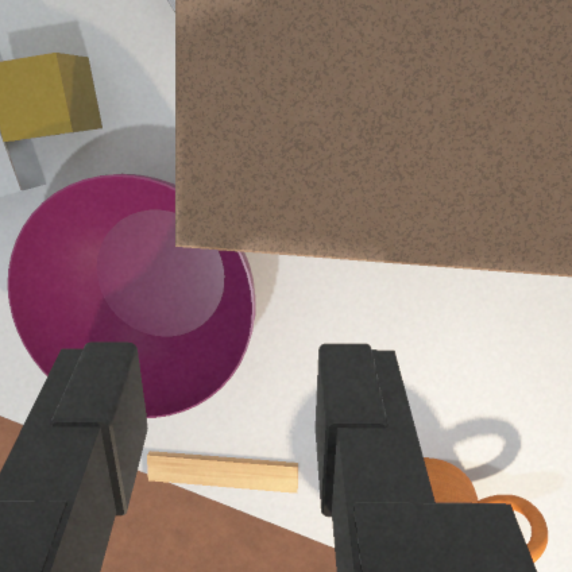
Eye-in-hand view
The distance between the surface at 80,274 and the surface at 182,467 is 16.6 cm.
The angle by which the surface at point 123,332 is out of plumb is 43°.
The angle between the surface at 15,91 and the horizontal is 0°.
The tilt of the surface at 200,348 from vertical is 37°.
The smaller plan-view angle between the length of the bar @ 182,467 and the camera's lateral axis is 1°.
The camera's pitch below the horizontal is 72°.
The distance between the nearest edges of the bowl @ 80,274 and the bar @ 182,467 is 7.8 cm.
